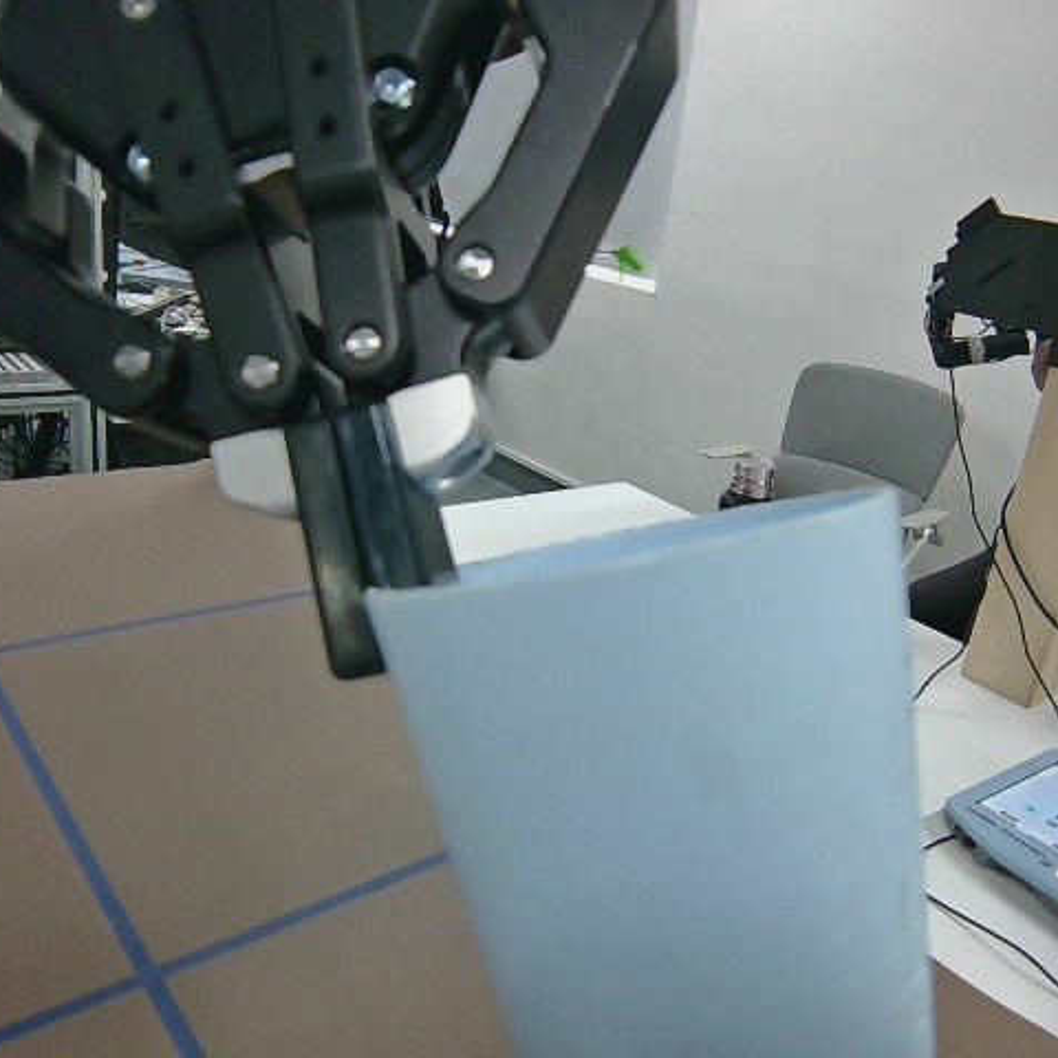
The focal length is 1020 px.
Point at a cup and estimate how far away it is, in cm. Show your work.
Location: (668, 814)
Endpoints: (435, 802), (919, 771)
Apparent span = sqrt((919 - 435)^2 + (802 - 771)^2) = 485 px
Real span ≈ 9.2 cm
Distance = focal length * real span / apparent span = 1020 * 9.2 / 485 = 19.3 cm
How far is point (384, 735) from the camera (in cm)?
80.0
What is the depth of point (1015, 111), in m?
2.401
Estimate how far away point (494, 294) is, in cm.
17.9
